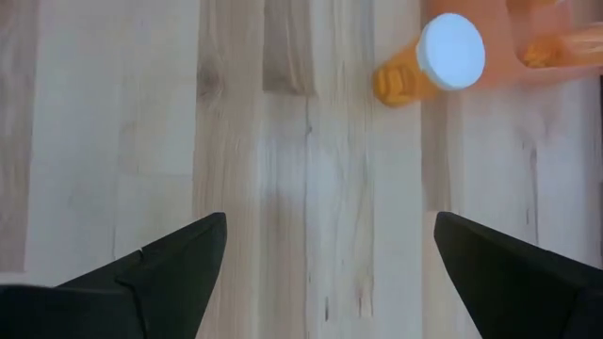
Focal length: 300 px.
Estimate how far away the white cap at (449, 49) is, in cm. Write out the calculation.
Physical size ≈ 4.5 cm
Opposite edges: (428, 24), (476, 81)
Size in the image = √((476 − 428)² + (81 − 24)²) = 75 px
Distance from the camera = focal length × physical size / size in the image = 300 × 4.5 / 75 = 18.0 cm
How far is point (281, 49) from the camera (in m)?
0.219
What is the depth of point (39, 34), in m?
0.176
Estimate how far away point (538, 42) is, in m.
0.276
